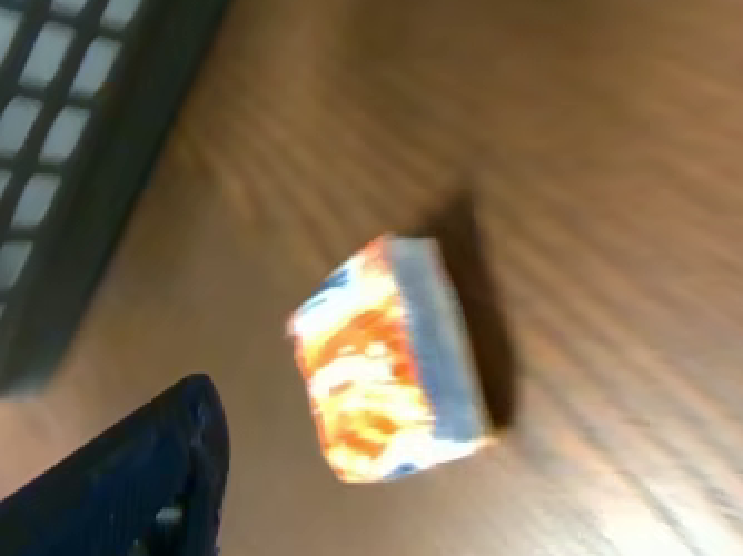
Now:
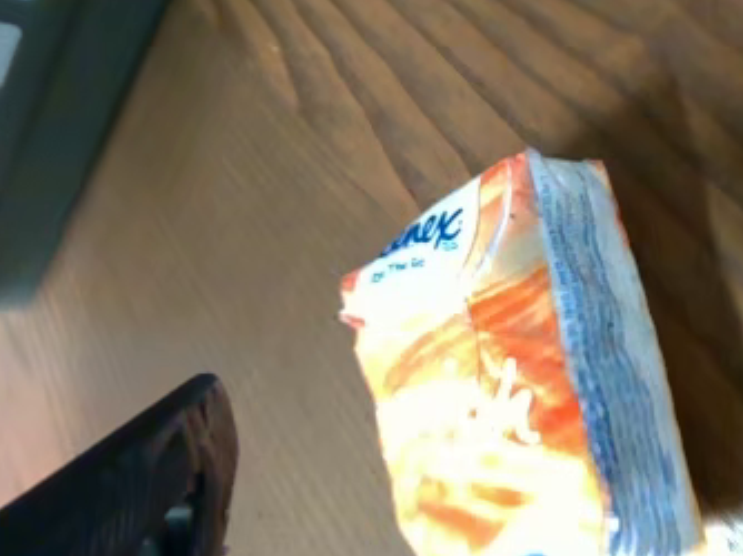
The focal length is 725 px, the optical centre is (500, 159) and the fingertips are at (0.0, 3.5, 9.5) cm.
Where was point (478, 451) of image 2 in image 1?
[365, 393]
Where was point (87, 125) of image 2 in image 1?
[97, 244]
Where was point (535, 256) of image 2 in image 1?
[388, 288]
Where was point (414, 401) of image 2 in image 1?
[330, 370]
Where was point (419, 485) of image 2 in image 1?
[337, 420]
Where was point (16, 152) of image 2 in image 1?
[45, 268]
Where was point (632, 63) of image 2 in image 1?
[451, 183]
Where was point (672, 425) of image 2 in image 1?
[472, 372]
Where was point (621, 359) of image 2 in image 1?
[439, 338]
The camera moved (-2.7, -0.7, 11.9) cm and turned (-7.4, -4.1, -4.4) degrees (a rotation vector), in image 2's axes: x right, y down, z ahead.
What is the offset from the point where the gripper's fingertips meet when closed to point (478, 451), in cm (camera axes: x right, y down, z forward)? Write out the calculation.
Same point in image 1: (365, 393)
Lens distortion: small
Corrected for the turn = (365, 393) rotated by (7.4, 4.1, 4.4) degrees = (408, 283)
Parallax in y = 283 - 451 = -168 px
Pixels from centre = 283 - 159 = 124 px
Depth = (focal length * move down - pixels from centre * move ahead) / parallax = (725 * (-0.7) - 124 * 11.9) / (-168) = (-507.5 - 1475.6) / (-168) = -1983.1 / (-168) = 11.8 cm
Right of the camera = (x - centre x) * depth / focal length = (478 - 500) * 11.8 / 725 = -0.4 cm
Down from the camera = (y - centre y) * depth / focal length = (451 - 159) * 11.8 / 725 = 4.8 cm
From the fingertips = (right, down, depth) - fingertips = (-0.4, 4.8, 11.8) - (0.0, 3.5, 9.5) = (-0.4, 1.3, 2.3) cm
Would closing now pinch that exact spot? no
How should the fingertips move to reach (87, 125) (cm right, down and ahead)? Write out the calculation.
Same point in image 1: (97, 244)
Lens distortion: small
Corrected for the turn = (97, 244) rotated by (7.4, 4.1, 4.4) degrees = (162, 121)
Parallax in x = 162 - 87 = 75 px
Pixels from centre = 162 - 500 = -338 px
Depth = (focal length * move right - pixels from centre * move ahead) / parallax = (725 * (-2.7) - (-338) * 11.9) / 75 = (-1957.5 - (-4022.2)) / 75 = 2064.7 / 75 = 27.5 cm
Right of the camera = (x - centre x) * depth / focal length = (87 - 500) * 27.5 / 725 = -15.7 cm
Down from the camera = (y - centre y) * depth / focal length = (125 - 159) * 27.5 / 725 = -1.3 cm
From the fingertips = (right, down, depth) - fingertips = (-15.7, -1.3, 27.5) - (0.0, 3.5, 9.5) = (-15.7, -4.8, 18.0) cm
Would closing now pinch that exact spot? no
